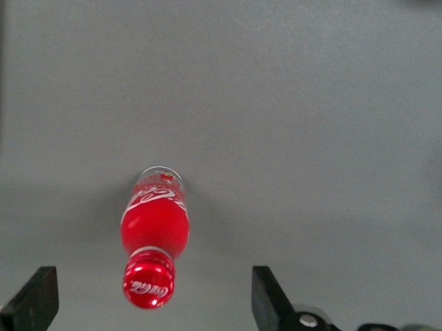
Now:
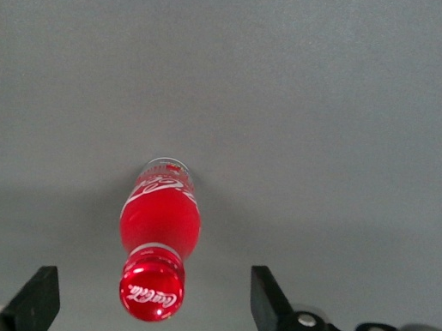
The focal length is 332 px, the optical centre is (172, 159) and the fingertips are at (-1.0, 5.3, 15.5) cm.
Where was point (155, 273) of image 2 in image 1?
[151, 270]
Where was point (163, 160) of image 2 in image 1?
[157, 169]
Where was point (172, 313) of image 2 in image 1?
[164, 302]
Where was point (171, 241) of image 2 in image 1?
[164, 245]
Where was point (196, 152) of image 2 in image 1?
[187, 161]
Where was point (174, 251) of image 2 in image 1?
[167, 253]
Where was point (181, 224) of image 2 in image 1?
[173, 230]
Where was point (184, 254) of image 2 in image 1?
[175, 255]
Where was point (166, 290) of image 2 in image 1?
[160, 284]
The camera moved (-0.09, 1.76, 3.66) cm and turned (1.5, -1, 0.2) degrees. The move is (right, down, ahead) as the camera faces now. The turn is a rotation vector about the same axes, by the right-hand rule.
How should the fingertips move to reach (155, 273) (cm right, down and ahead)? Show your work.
Match in image 1: (151, 270)
Lens distortion: small
Without the rotation = (151, 270) rotated by (-1.5, 1, -0.2) degrees = (157, 280)
Shift in y = 280 - 273 = 7 px, too small to triangulate
Depth ≈ 14.1 cm
Right of the camera = (x - centre x) × depth / focal length = (155 - 172) × 14.1 / 332 = -0.7 cm
Down from the camera = (y - centre y) × depth / focal length = (273 - 159) × 14.1 / 332 = 4.8 cm
From the fingertips = (right, down, depth) - fingertips = (-0.7, 4.8, 14.1) - (-1.0, 5.3, 15.5) = (0.3, -0.5, -1.4) cm
Between the fingers? yes
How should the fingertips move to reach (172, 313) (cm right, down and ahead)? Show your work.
Match in image 1: (164, 302)
Lens distortion: small
Without the rotation = (164, 302) rotated by (-1.5, 1, -0.2) degrees = (170, 312)
Shift in x = 170 - 172 = -2 px, too small to triangulate
Depth ≈ 14.2 cm
Right of the camera = (x - centre x) × depth / focal length = (172 - 172) × 14.2 / 332 = 0.0 cm
Down from the camera = (y - centre y) × depth / focal length = (313 - 159) × 14.2 / 332 = 6.6 cm
From the fingertips = (right, down, depth) - fingertips = (0.0, 6.6, 14.2) - (-1.0, 5.3, 15.5) = (1.0, 1.3, -1.3) cm
Between the fingers? maybe
